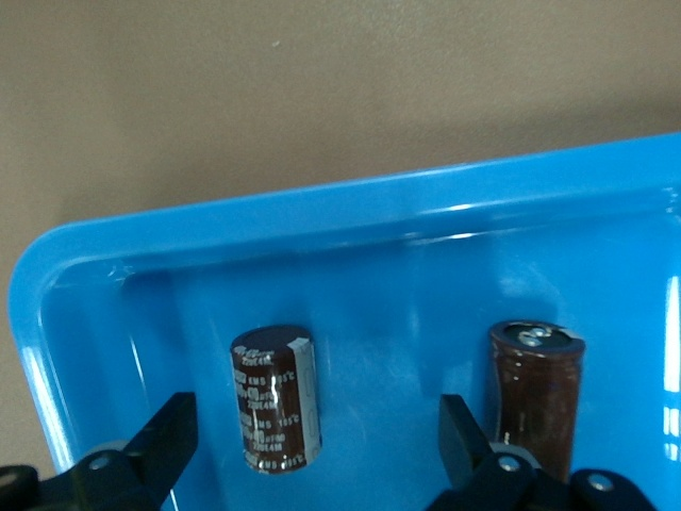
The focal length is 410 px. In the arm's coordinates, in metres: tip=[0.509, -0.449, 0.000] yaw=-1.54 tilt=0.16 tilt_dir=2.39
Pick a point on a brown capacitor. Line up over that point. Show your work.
Brown capacitor: pixel (275, 398)
Where the gripper would land: (318, 416)
Offset right in the image ≈ -0.011 m
Offset up in the image ≈ 0.018 m
Image right, in the arm's axes = (cos(yaw), sin(yaw)) = (cos(-1.54), sin(-1.54)) = (0.031, -1.000)
Image up, in the arm's axes = (-sin(yaw), cos(yaw)) = (1.000, 0.031)
Move = offset right × image right + offset up × image up = -0.011 × (0.031, -1.000) + 0.018 × (1.000, 0.031) = (0.018, 0.012) m
New position = tip + move = (0.509, -0.449) + (0.018, 0.012) = (0.527, -0.437) m
Distance to move = √(0.018² + 0.012²) = 0.022 m
Lined up to begin with (within 0.02 m)? 0.022 ≥ 0.02, so no
